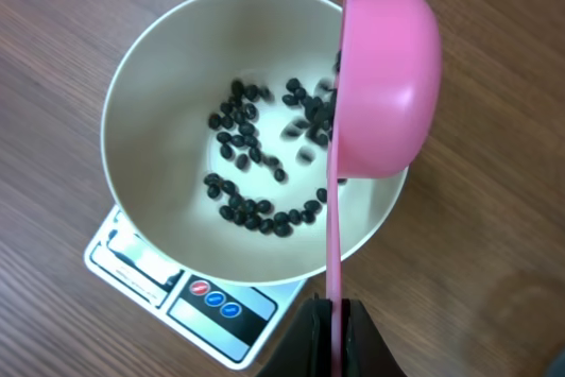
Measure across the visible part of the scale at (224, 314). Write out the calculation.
Real size ≈ 15.3 cm
Opposite edges: (105, 220), (274, 329)
Size in the image = sqrt((274 - 105)^2 + (329 - 220)^2) = 201 px
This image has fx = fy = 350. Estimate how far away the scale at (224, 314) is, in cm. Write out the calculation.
Distance from the camera = focal length * real size / size in the image = 350 * 15.3 / 201 = 26.6 cm
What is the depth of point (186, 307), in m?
0.256
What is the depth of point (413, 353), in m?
0.275
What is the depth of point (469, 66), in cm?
30.1
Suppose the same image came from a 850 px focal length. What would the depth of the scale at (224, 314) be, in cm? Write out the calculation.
Distance from the camera = focal length * real size / size in the image = 850 * 15.3 / 201 = 64.7 cm
